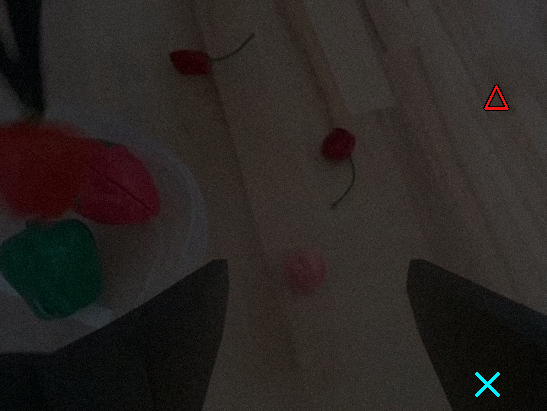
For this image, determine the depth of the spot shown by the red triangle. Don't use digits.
thirty centimetres
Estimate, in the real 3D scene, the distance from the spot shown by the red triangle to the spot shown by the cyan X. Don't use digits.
twenty-nine centimetres
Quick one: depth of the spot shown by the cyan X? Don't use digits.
seven centimetres
